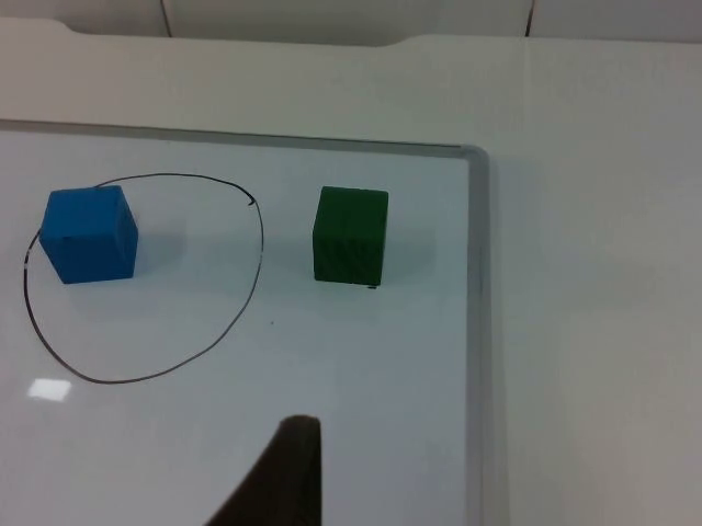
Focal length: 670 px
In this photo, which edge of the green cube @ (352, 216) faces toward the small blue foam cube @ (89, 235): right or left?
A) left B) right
A)
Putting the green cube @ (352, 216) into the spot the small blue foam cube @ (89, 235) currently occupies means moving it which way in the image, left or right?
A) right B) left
B)
